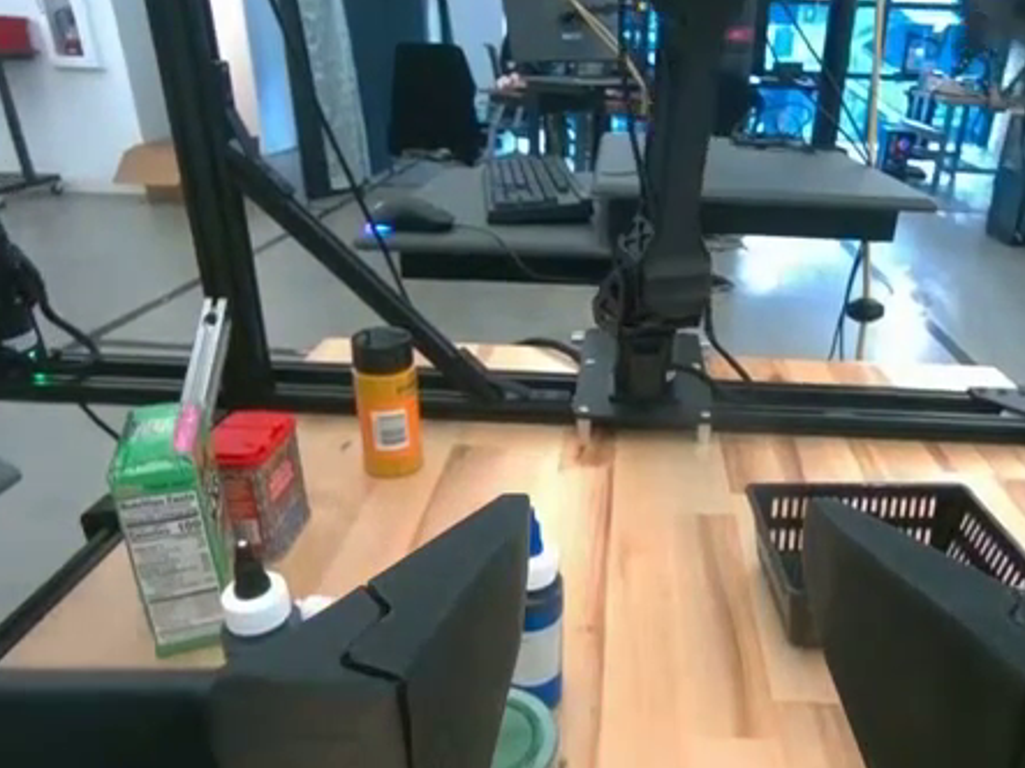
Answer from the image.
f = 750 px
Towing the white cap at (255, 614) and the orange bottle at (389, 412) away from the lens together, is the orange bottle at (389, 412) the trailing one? no
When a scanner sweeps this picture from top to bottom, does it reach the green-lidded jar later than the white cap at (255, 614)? yes
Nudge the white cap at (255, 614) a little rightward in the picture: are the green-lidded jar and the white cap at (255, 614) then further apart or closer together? closer together
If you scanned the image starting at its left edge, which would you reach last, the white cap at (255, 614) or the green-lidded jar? the green-lidded jar
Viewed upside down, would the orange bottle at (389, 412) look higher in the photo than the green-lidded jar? no
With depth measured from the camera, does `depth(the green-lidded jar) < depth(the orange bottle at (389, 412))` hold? yes
